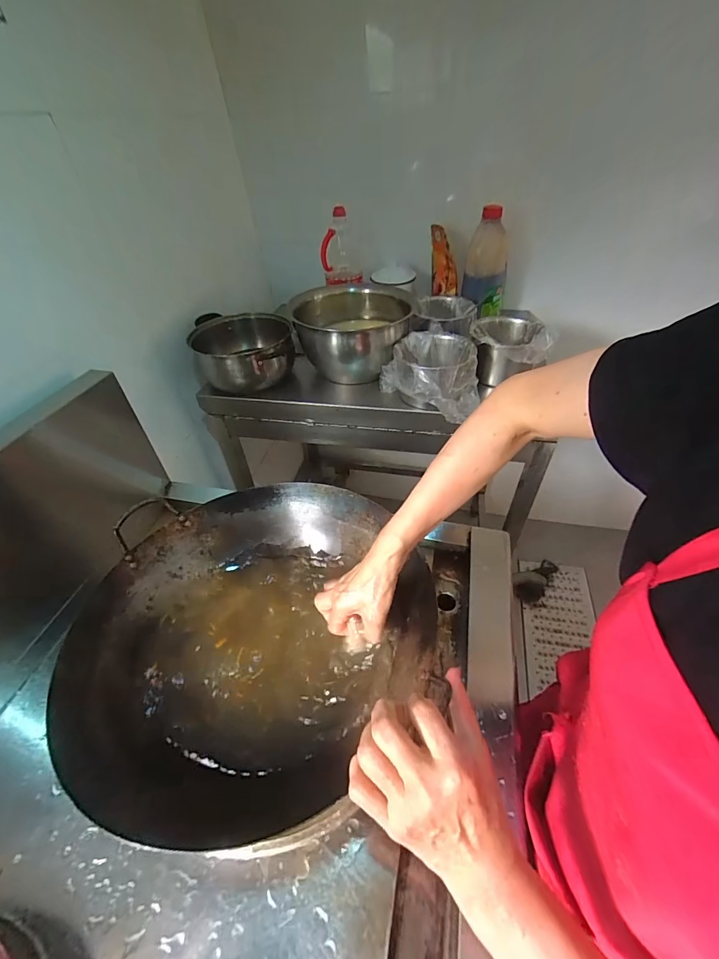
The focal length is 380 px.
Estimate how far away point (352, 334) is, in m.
0.839
